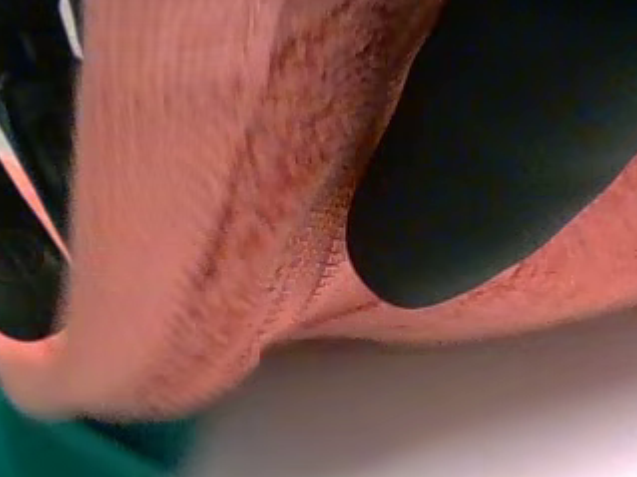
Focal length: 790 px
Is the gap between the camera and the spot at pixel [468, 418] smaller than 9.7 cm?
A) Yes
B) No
B)
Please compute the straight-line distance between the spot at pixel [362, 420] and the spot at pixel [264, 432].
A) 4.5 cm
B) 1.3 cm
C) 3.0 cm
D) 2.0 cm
C)
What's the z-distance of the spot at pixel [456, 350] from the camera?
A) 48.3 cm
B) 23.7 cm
B)
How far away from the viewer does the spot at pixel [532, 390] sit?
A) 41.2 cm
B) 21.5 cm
B)
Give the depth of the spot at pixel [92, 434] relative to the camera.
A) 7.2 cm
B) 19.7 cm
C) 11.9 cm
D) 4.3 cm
B)
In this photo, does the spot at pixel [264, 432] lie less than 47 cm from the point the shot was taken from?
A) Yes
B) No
A)
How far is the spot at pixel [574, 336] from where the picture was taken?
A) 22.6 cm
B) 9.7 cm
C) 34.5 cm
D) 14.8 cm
A)
